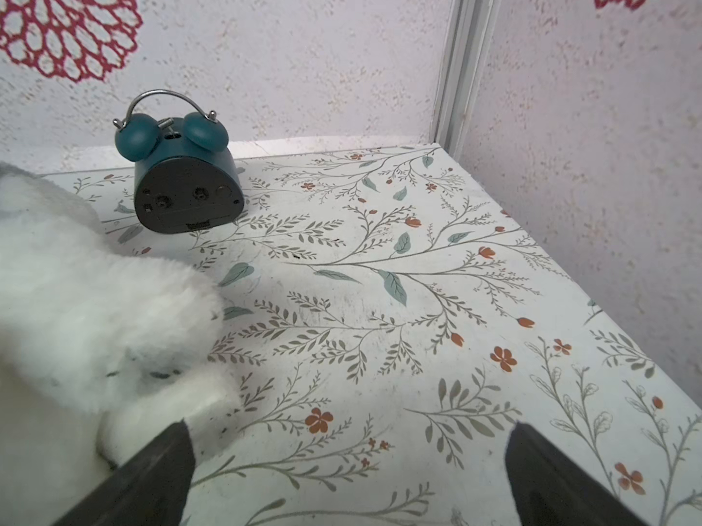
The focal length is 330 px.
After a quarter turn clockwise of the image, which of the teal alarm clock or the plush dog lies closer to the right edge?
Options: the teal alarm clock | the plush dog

the teal alarm clock

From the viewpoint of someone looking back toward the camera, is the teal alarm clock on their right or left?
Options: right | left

right

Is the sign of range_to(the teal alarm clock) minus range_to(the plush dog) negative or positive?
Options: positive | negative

positive

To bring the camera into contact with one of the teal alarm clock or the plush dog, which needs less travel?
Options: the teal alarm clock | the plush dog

the plush dog

